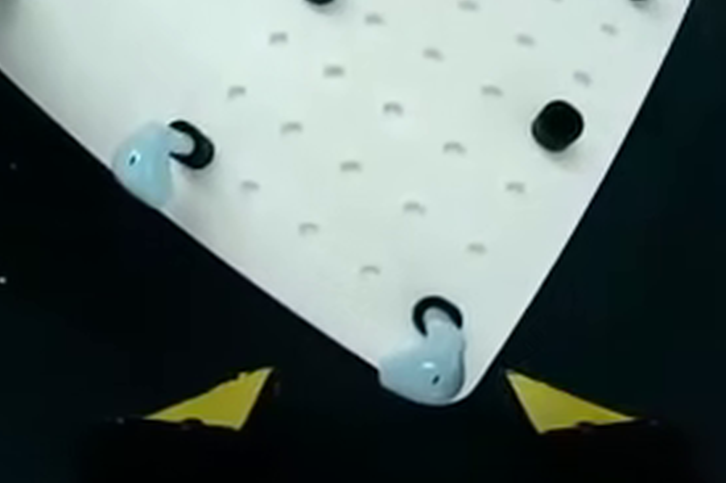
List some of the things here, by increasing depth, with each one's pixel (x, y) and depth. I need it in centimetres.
1. light blue plastic piece: [429, 373], 11.0 cm
2. light blue plastic piece: [143, 162], 11.6 cm
3. black cylindrical peg: [558, 125], 14.3 cm

